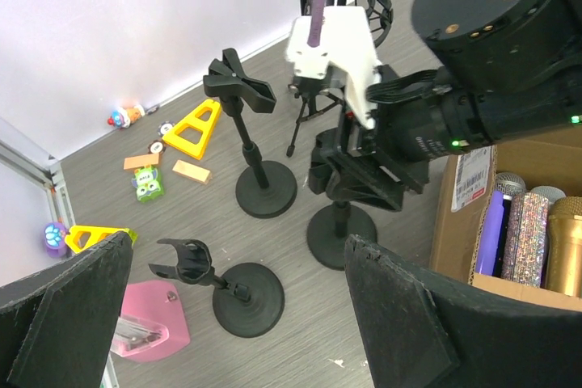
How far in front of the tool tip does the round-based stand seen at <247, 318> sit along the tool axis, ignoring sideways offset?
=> 0.114 metres from the fingertips.
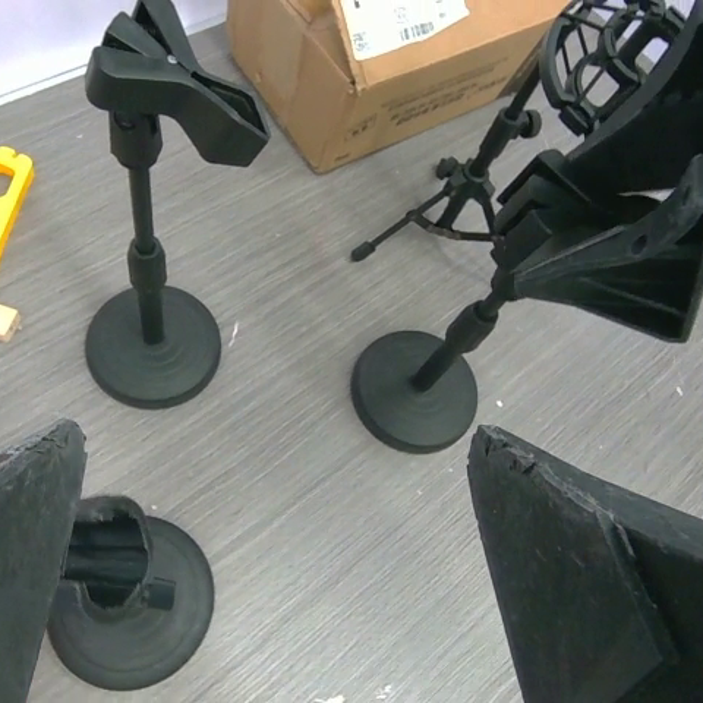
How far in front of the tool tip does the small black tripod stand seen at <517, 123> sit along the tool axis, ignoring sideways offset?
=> 0.337 metres from the fingertips.
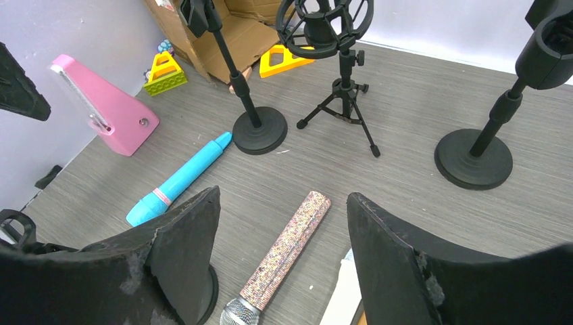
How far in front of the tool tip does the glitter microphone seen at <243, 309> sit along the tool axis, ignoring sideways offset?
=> 0.011 metres from the fingertips.
